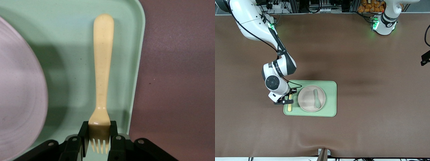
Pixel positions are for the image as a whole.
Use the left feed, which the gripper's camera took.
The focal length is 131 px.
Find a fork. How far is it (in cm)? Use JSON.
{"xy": [101, 81], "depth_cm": 13.8}
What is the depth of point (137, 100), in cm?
17.2
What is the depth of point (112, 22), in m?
0.13
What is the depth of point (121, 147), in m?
0.10
